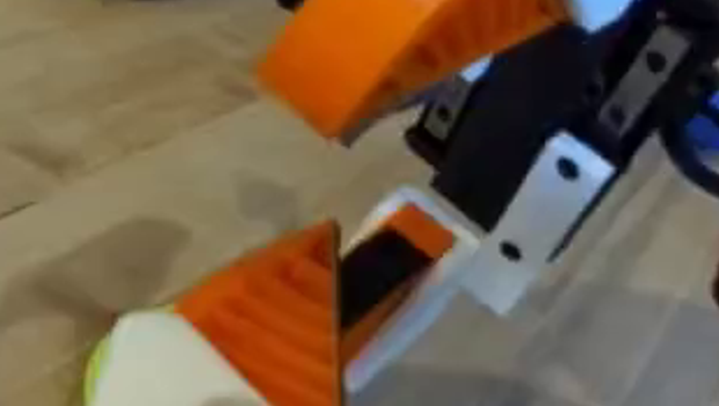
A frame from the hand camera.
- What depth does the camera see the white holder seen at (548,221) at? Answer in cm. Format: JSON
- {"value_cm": 25.5}
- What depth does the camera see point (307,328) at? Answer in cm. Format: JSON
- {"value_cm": 12.5}
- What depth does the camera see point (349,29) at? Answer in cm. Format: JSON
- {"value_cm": 13.6}
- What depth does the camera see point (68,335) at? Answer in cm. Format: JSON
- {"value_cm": 35.5}
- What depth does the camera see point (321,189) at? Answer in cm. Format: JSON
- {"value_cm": 48.9}
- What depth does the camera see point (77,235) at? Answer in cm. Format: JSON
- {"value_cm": 40.5}
